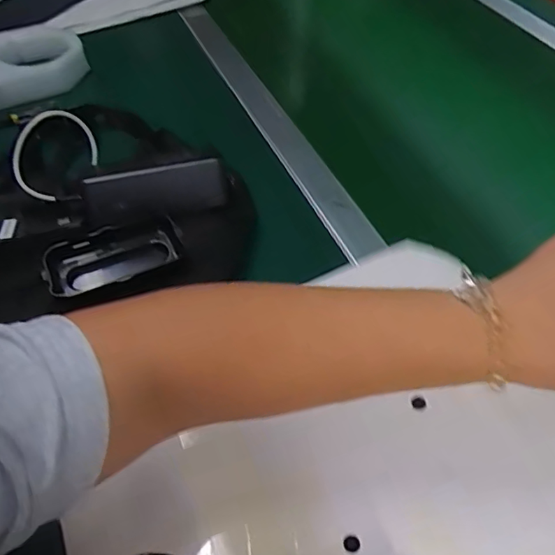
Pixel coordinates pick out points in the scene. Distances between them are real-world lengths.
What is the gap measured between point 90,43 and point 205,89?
0.639 feet

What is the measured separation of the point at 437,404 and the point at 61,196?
355 mm

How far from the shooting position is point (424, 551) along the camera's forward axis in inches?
12.74

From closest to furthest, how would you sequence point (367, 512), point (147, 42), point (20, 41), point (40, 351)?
point (40, 351) < point (367, 512) < point (20, 41) < point (147, 42)

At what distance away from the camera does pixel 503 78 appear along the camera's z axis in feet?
3.124

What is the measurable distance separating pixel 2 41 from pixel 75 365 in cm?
63.3

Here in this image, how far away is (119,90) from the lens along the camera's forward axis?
0.894 metres

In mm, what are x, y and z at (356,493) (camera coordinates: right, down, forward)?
(51, 140, 347)

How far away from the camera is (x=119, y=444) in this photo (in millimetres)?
282

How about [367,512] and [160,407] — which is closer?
[160,407]

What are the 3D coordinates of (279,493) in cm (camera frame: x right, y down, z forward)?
(0.2, 14.1, 35.0)

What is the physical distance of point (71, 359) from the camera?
0.257 meters

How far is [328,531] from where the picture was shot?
1.102 ft

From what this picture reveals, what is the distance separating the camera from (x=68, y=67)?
2.228ft

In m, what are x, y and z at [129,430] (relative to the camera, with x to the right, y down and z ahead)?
(-0.077, 0.080, 0.281)

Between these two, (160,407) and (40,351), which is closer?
(40,351)

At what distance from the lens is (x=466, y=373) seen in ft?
0.933

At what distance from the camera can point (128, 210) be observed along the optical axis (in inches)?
18.89

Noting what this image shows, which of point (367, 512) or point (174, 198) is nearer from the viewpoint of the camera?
point (367, 512)

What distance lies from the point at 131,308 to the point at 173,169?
21.9cm

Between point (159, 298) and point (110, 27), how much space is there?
0.673 m

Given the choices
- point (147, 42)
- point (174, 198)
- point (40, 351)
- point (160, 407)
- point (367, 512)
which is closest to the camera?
point (40, 351)

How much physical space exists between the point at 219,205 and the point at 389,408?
0.247 meters
